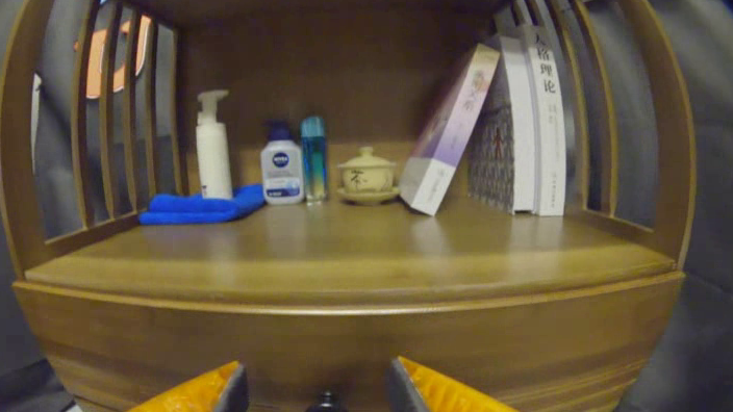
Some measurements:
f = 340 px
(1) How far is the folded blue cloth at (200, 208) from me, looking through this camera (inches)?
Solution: 14.3 inches, roughly.
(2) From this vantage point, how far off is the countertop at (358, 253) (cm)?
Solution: It's about 24.1 centimetres away.
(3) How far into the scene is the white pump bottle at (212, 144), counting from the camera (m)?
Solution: Maybe 0.423 metres.
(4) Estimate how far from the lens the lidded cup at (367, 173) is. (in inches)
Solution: Its depth is about 17.0 inches.
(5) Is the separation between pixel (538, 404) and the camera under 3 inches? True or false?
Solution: false
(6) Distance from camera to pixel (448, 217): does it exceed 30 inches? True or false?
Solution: false
